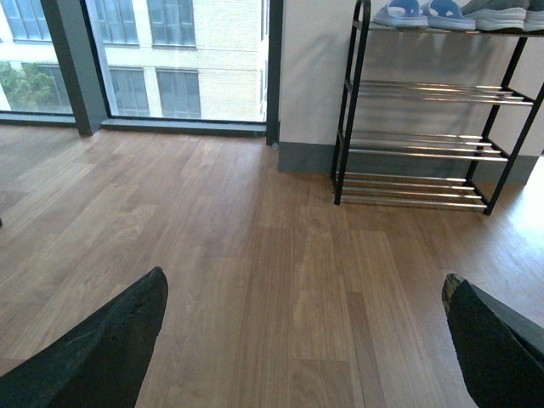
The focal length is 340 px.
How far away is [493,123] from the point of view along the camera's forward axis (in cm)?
119.0

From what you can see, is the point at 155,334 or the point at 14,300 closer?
the point at 155,334

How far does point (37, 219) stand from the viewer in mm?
988

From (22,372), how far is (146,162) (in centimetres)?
137.4

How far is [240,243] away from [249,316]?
24.2 cm

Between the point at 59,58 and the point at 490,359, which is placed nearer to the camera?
the point at 490,359

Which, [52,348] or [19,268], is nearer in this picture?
[52,348]

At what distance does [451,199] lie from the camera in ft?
3.67

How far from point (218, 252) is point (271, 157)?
63.1cm

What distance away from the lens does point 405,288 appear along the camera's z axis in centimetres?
76.8

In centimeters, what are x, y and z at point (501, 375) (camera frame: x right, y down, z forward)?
(5.2, 3.8, 7.6)

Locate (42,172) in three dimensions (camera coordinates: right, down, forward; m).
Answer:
(-0.855, -0.138, 1.256)

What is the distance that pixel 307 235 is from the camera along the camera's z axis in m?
0.94

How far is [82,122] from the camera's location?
1634mm

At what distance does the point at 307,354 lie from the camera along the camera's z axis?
24.85 inches

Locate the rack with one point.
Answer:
(416, 92)

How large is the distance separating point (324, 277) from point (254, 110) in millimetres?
1175

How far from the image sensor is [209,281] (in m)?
0.78
